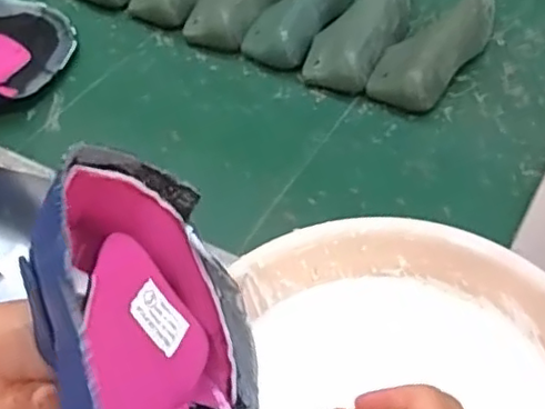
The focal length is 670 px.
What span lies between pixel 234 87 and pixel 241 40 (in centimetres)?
7.8

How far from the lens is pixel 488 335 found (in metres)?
0.489

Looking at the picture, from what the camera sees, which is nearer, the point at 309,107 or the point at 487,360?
the point at 487,360

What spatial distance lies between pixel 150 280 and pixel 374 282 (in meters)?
0.235

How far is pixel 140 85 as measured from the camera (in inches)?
33.73

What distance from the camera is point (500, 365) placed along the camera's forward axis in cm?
47.5

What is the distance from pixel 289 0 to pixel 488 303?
0.551 metres

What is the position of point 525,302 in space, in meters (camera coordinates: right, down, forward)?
(0.181, 0.070, 0.473)

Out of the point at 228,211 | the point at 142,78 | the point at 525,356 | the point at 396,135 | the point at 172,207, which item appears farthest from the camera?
the point at 142,78

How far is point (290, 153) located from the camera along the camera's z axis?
2.557 ft

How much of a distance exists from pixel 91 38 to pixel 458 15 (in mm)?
501

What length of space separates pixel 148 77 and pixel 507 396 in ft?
1.972

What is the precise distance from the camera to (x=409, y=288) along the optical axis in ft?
1.706

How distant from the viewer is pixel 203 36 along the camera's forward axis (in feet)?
2.994

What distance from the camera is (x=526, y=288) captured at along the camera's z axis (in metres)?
0.472

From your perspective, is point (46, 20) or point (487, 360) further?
point (46, 20)

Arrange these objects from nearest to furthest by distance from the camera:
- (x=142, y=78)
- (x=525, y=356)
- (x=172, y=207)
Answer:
(x=172, y=207) → (x=525, y=356) → (x=142, y=78)

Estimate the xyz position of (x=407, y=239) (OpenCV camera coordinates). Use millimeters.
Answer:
(102, 26, 501)

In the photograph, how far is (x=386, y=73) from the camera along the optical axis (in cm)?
81.7

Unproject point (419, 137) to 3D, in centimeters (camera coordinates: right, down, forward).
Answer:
(17.2, -7.9, 78.0)

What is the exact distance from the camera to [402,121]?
0.796 m

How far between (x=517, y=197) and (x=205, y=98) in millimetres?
395

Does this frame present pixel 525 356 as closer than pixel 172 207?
No
